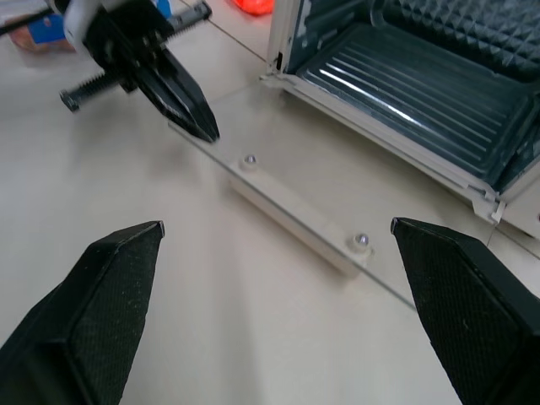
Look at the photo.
**Question:** hey which is further back, pixel (326, 339) or the cream bar handle at (296, 213)
**Answer:** The cream bar handle at (296, 213).

**Question:** Say the depth of pixel (461, 241).
**Answer:** 0.074 meters.

**Question:** Work out how much farther pixel (499, 34) lies from the camera than pixel (163, 98) does.
**Answer:** 0.126 meters.

